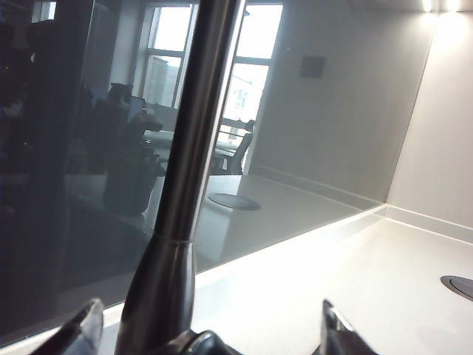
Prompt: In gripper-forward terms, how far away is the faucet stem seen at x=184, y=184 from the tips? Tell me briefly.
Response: 9.5cm from the fingertips.

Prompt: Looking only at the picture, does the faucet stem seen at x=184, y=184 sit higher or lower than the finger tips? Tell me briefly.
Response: In the picture, the faucet stem seen at x=184, y=184 appears higher than the finger tips.

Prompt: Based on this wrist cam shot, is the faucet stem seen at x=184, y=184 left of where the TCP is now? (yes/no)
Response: yes

